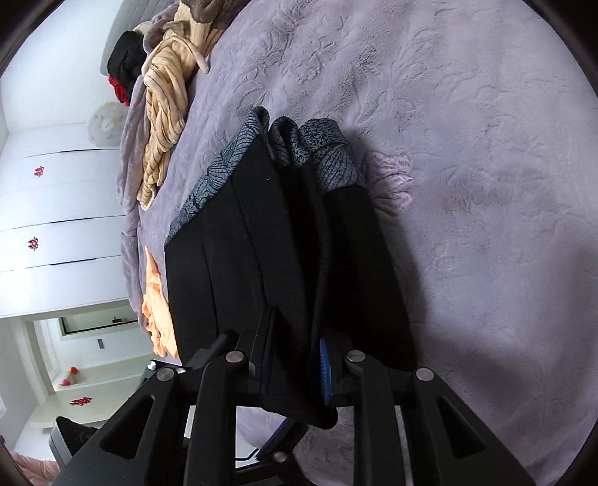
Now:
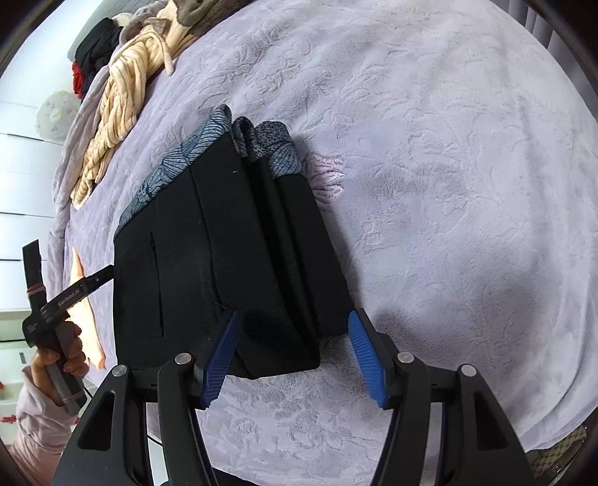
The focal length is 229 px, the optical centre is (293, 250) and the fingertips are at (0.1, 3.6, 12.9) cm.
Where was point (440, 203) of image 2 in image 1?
[526, 222]
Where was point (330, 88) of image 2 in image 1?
[379, 66]
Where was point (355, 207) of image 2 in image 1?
[426, 223]
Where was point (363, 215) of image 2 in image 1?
[435, 235]
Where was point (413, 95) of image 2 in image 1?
[480, 67]
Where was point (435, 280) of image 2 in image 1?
[510, 323]
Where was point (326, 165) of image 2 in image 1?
[389, 165]
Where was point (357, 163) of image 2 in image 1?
[426, 164]
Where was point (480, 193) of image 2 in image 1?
[571, 208]
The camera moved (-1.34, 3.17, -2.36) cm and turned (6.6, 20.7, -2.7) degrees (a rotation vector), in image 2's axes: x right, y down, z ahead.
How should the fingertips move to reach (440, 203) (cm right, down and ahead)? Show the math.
In image 1: (526, 222)
Lens distortion: large, but it mostly cancels out here
Corrected for the turn = (526, 222) rotated by (-6.6, -20.7, 2.7) degrees = (398, 259)
Shift in y = 259 - 203 = 56 px
Pixels from centre = 259 - 250 = 9 px
Depth = (focal length · move down - pixels from centre · move ahead) / shift = (229 · 3.17 - 9 · (-2.36)) / 56 = (725.93 - (-21.24)) / 56 = 747.17 / 56 = 13.3 cm
Right of the camera ≈ 10.2 cm
Down from the camera ≈ -3.3 cm
Offset = (right, down, depth) - fingertips = (10.2, -3.3, 13.3) - (0.1, 3.6, 12.9) = (10.1, -6.9, 0.4) cm
If I closed now, would that point be between the fingertips? no
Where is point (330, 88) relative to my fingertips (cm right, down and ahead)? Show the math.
In image 1: (379, 66)
Lens distortion: too large to triangulate
Depth ≈ 15.8 cm
Right of the camera ≈ 3.2 cm
Down from the camera ≈ -13.8 cm
Offset = (right, down, depth) - fingertips = (3.2, -13.8, 15.8) - (0.1, 3.6, 12.9) = (3.1, -17.4, 2.9) cm
If I closed now, would that point be between the fingertips? no
